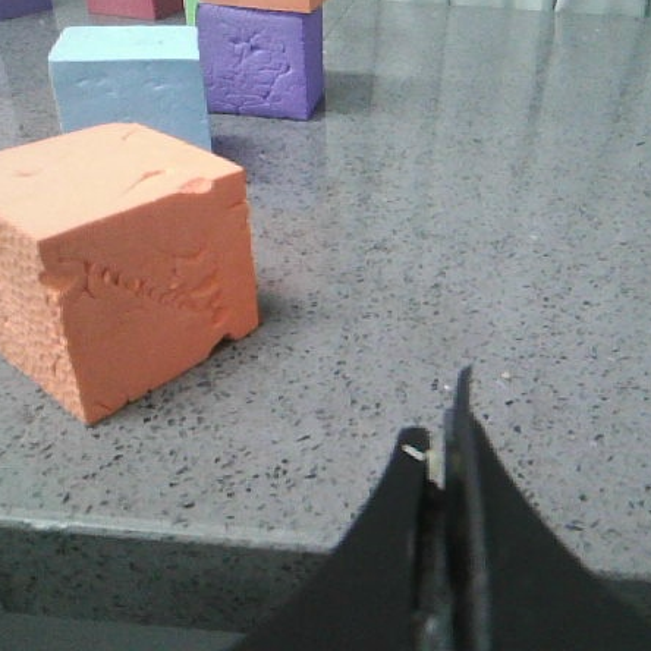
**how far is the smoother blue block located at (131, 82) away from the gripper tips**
About 10.1 inches straight-line.

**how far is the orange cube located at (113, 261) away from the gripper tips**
About 4.7 inches straight-line.

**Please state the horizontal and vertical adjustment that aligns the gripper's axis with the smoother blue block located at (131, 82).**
Go 5.1 inches left and 1.7 inches up.

